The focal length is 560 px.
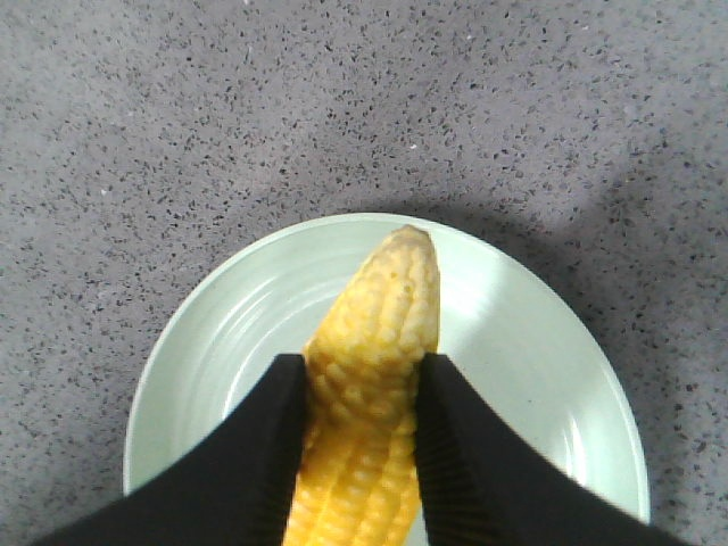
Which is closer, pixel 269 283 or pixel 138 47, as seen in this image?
pixel 269 283

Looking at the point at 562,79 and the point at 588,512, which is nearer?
the point at 588,512

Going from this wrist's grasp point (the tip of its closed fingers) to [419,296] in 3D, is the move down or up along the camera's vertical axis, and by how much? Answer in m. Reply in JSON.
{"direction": "up", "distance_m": 0.022}

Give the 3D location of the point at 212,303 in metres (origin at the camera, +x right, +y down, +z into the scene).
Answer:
(-0.062, 0.019, 0.231)

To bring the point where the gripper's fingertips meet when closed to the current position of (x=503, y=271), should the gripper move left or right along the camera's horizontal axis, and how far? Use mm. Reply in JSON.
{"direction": "right", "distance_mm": 48}

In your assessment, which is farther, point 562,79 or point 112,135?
point 112,135

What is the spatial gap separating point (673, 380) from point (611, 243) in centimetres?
5.3

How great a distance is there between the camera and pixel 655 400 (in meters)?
0.20

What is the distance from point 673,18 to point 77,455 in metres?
0.31

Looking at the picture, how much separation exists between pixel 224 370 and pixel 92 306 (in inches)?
2.99

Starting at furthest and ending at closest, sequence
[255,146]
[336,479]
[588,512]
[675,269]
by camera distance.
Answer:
[255,146] > [675,269] > [336,479] > [588,512]

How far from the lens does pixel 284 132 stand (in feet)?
0.82

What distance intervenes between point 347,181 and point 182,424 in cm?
12.2

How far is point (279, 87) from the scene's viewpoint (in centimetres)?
25.3

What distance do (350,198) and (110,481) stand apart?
0.16 meters

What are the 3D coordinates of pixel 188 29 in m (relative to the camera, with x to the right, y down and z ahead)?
(-0.082, -0.107, 0.268)

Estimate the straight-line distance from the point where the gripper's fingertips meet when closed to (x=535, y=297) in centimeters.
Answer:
9.5

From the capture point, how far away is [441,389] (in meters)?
0.10

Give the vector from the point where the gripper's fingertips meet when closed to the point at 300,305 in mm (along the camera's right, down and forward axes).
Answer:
(-26, -10, 110)

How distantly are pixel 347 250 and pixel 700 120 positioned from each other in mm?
140

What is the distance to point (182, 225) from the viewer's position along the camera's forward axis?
25.7 cm

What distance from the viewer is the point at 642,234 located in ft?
0.69

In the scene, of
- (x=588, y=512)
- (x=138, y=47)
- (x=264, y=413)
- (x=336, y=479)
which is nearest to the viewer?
(x=588, y=512)

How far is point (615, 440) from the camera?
186 millimetres

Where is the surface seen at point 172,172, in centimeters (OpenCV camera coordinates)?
(-8.8, -3.9, 26.1)

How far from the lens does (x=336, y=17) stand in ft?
0.82

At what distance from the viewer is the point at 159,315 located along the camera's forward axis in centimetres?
25.4
